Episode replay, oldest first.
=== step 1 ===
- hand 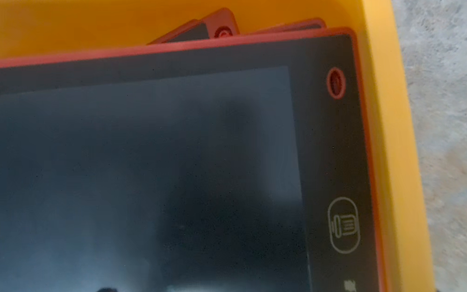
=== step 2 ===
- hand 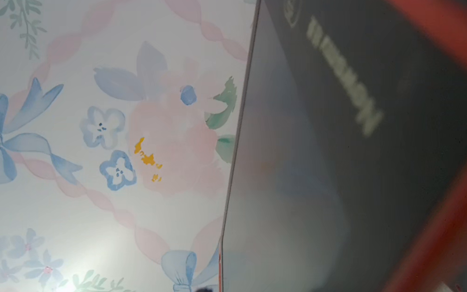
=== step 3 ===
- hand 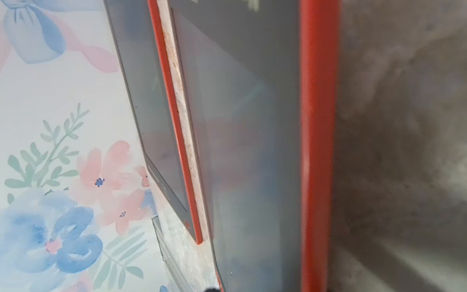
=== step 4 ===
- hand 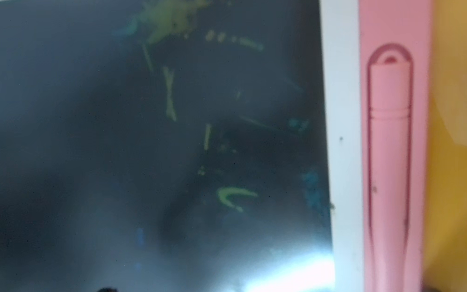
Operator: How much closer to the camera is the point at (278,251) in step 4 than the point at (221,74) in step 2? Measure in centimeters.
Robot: 43.6 cm.
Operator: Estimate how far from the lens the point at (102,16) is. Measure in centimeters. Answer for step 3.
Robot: Approx. 41.9 cm.
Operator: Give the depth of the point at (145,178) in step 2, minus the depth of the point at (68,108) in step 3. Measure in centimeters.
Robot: 12.8 cm.
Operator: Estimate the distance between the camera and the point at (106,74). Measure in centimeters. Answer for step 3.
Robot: Approx. 44.5 cm.
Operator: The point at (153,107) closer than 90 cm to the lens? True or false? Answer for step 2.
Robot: True.
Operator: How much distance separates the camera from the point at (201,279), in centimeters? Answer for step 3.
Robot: Approx. 34.1 cm.
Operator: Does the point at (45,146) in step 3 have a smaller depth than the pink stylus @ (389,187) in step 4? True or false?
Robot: False.
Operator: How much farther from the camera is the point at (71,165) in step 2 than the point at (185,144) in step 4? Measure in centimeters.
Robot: 48.8 cm.
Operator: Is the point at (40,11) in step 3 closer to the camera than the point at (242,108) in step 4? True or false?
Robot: False.
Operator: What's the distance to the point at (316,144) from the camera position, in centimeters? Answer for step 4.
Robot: Approx. 7.4 cm.
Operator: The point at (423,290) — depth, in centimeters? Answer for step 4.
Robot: Approx. 7.8 cm.
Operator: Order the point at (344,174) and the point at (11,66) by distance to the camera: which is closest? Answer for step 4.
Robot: The point at (344,174).
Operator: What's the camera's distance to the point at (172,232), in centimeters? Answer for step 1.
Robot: Approx. 10.4 cm.
